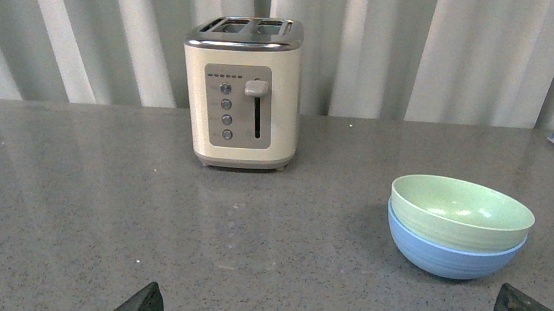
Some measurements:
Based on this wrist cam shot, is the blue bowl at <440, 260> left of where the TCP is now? no
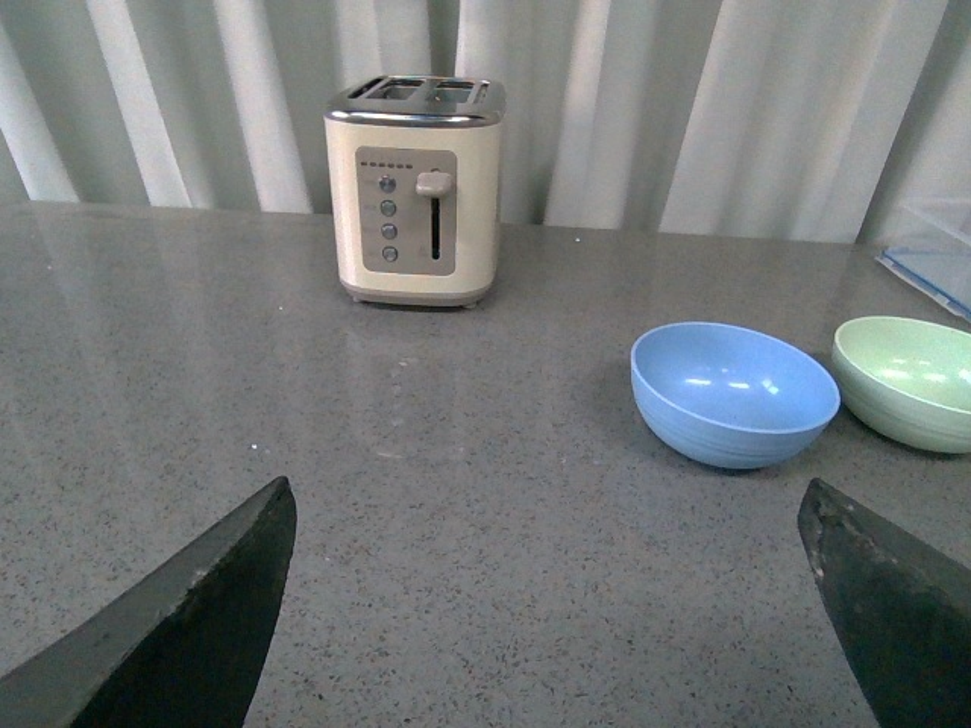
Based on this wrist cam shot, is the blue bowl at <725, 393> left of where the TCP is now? no
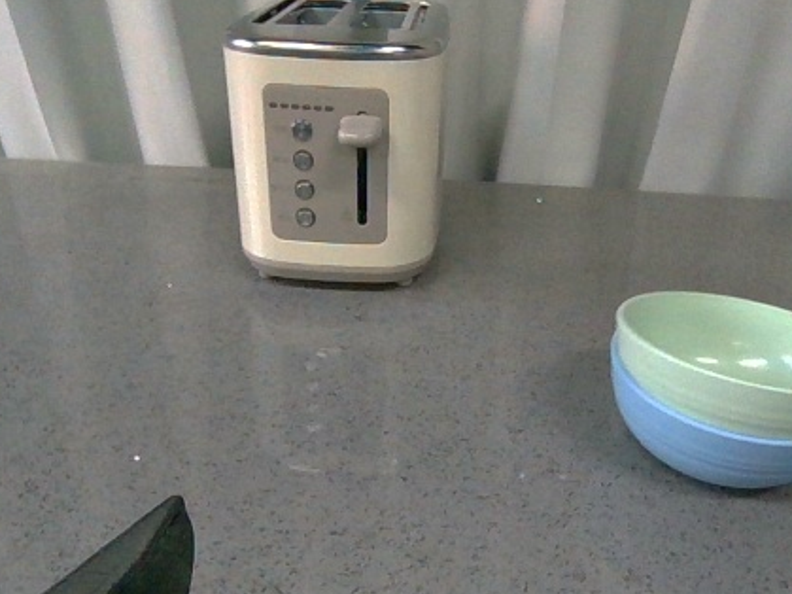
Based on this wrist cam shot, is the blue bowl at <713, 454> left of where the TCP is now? no
